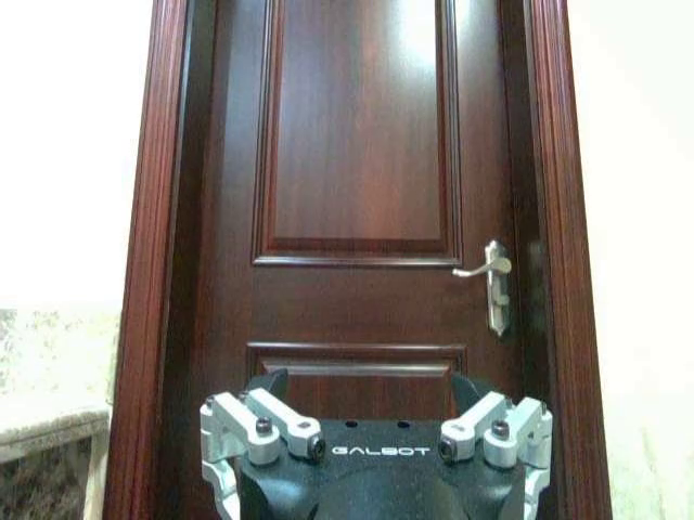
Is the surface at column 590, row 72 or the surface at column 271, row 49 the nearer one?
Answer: The surface at column 590, row 72 is closer to the camera.
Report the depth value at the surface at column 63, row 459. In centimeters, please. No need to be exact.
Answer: The surface at column 63, row 459 sits about 53 centimetres away.
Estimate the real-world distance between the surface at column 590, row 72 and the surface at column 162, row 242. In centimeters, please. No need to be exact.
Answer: It's about 85 centimetres.
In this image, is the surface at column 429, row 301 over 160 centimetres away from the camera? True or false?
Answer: False
